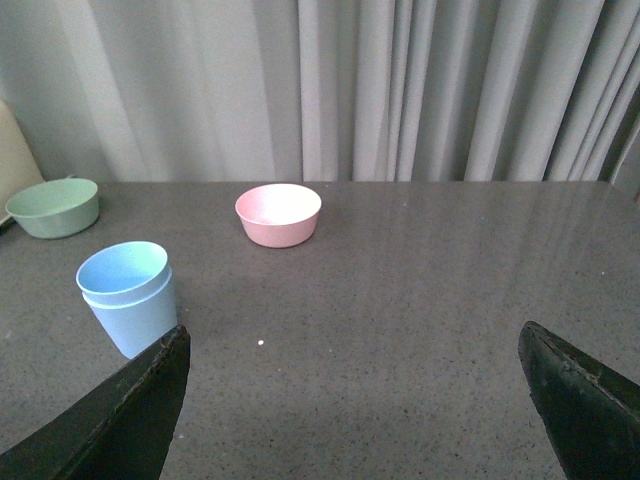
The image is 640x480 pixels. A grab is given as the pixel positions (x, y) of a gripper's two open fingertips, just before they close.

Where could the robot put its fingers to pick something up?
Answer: [[78, 308], [180, 274]]

